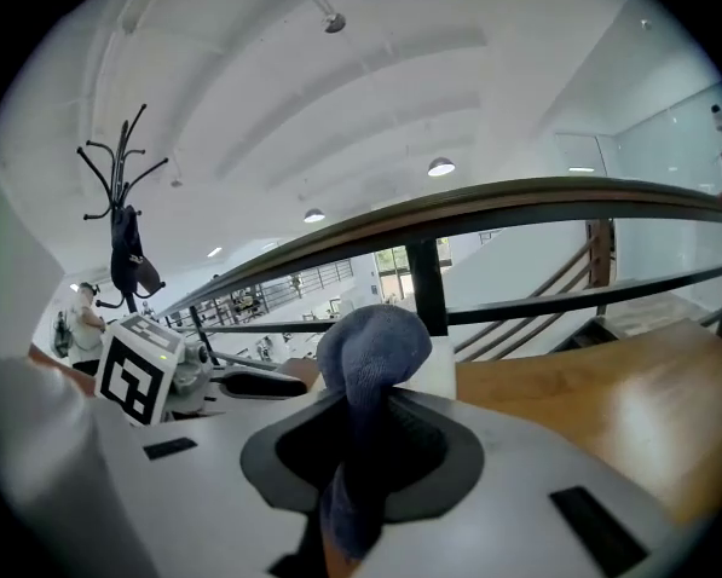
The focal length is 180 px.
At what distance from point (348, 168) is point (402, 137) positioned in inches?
73.66

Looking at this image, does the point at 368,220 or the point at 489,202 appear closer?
the point at 489,202

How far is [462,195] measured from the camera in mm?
260

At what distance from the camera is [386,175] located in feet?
19.870

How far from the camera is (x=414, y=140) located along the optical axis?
4414 mm

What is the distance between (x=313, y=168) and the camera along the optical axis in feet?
16.011

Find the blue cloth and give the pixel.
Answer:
[368, 359]

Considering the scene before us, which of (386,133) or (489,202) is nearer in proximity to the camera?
(489,202)

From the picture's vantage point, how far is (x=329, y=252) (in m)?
0.388

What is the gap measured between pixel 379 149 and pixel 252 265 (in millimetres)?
5817

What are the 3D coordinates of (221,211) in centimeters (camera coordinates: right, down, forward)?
(-463.8, -264.6, 506.0)

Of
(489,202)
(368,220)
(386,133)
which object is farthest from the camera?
(386,133)

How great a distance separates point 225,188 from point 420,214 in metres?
6.244

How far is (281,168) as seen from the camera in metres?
4.437

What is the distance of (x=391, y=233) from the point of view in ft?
1.078

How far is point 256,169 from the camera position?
13.484ft

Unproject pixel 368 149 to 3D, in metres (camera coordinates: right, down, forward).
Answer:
(0.197, -4.006, 4.559)

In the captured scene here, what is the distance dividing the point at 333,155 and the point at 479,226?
18.694 feet
